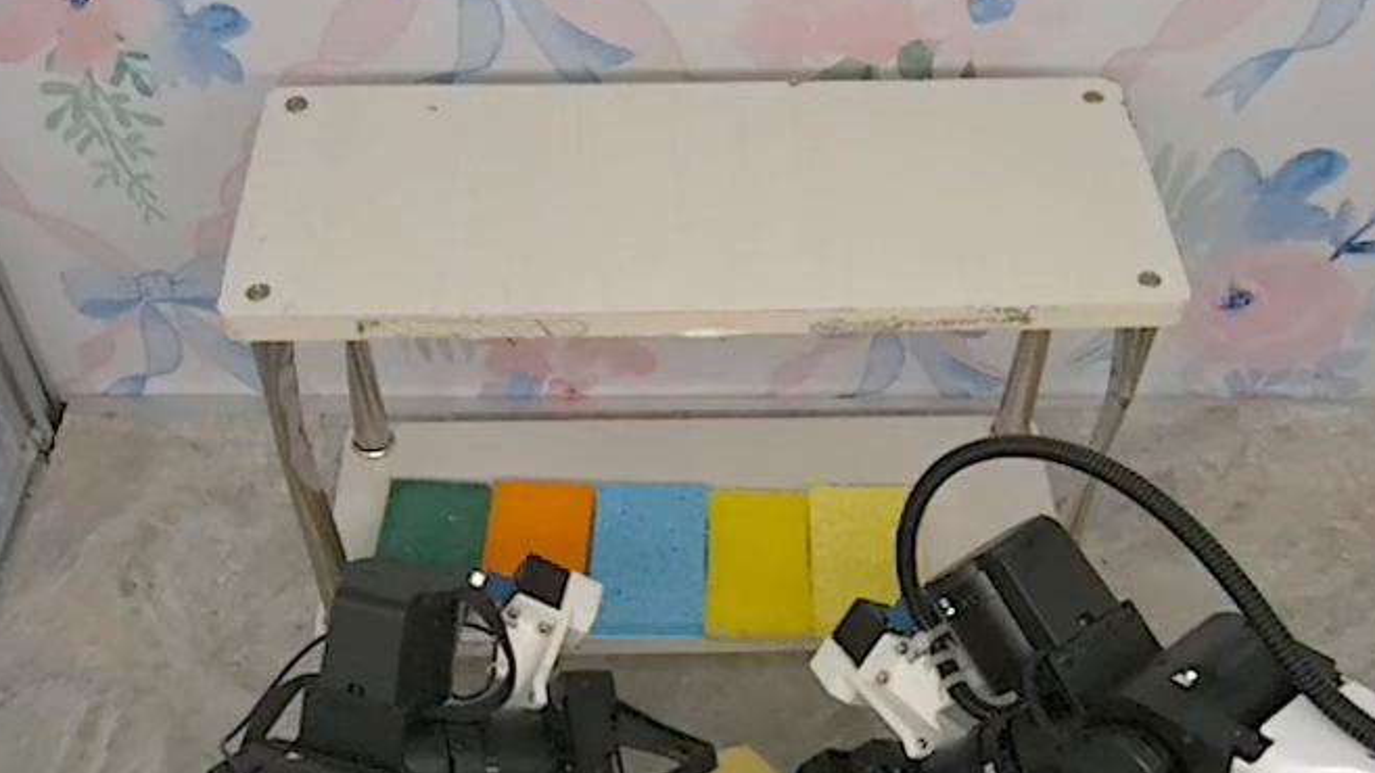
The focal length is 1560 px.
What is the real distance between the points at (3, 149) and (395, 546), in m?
0.40
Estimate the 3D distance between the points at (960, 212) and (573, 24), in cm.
32.7
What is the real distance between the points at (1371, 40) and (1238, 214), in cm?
14.8
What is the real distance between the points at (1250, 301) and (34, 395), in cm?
95.1
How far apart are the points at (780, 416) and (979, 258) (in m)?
0.43
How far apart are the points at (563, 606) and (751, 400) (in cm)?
47.8
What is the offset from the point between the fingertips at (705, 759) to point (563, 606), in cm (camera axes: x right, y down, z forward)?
-7.5, -8.3, -1.7
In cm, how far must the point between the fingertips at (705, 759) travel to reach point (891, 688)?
12.6
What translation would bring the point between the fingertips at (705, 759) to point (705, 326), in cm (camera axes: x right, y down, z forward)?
0.0, -22.7, -4.3
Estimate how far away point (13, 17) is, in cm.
100.7
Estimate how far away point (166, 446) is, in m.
1.22
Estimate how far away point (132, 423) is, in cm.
123.0
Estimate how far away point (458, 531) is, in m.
1.04
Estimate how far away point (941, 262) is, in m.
0.82
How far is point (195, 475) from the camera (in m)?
1.19
